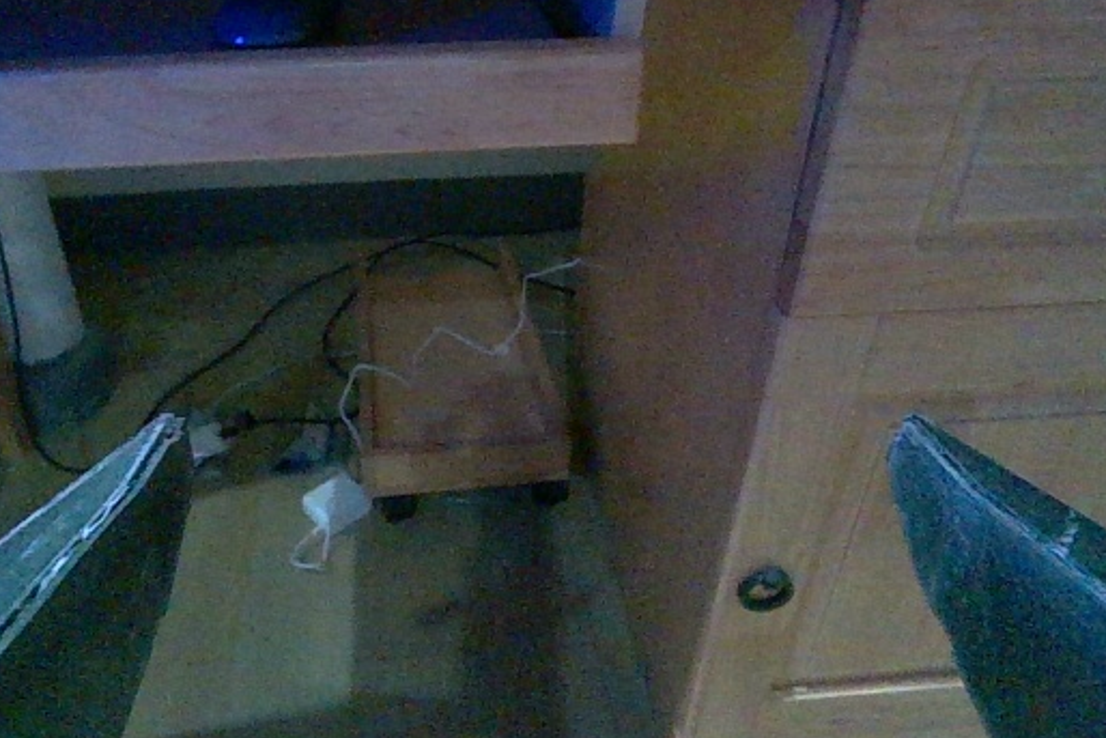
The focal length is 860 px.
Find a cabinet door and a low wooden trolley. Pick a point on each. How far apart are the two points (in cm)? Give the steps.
Cabinet door: at (937, 379), depth: about 51.5 cm
Low wooden trolley: at (452, 401), depth: about 107.0 cm
Offset across the image: about 31.7 cm
Depth offset = 107.0 - 51.5 = 55.5 cm
Total distance = sqrt(offset across the image^2 + depth offset^2) = sqrt(31.7^2 + 55.5^2) = 63.9 cm
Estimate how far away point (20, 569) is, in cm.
7.3
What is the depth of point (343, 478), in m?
1.05
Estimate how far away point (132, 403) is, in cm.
121.4
